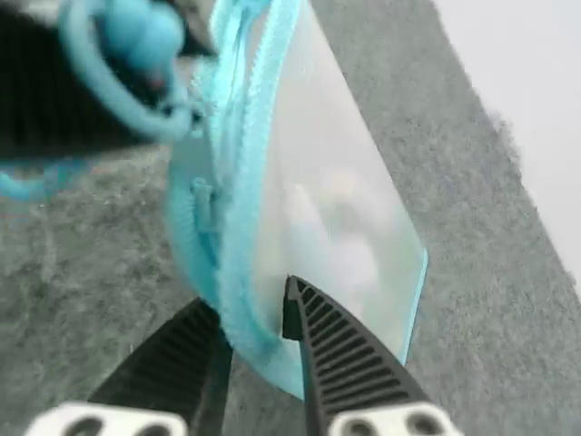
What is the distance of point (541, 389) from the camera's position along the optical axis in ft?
1.082

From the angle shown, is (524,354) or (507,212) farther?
(507,212)

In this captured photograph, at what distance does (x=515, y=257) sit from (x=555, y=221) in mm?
79

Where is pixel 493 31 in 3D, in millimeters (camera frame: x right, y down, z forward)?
(205, -197, 433)

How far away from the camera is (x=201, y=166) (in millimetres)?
110

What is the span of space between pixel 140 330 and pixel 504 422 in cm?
26.6

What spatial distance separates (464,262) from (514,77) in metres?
0.228

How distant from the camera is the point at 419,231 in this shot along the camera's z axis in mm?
314

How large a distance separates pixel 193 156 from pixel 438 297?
24.6 cm

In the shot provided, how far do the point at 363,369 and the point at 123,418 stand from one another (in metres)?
0.048

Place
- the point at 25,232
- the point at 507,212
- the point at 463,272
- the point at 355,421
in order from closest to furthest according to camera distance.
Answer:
the point at 355,421 < the point at 25,232 < the point at 463,272 < the point at 507,212

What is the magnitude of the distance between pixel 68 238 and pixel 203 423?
0.149m

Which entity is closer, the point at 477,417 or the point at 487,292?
the point at 477,417

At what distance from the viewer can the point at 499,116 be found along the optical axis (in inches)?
16.16

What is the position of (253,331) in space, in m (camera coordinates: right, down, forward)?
(-0.013, 0.033, 0.119)

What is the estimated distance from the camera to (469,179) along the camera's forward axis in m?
0.364

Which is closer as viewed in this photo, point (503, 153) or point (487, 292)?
point (487, 292)

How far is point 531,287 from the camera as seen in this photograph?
36.1 cm

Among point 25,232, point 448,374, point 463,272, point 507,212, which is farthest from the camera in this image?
point 507,212

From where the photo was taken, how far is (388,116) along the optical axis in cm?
33.3

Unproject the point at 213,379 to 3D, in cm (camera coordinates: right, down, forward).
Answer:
(-1.9, 3.5, 8.9)

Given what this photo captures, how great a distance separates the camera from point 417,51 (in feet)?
1.238

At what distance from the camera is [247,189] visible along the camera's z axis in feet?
0.369
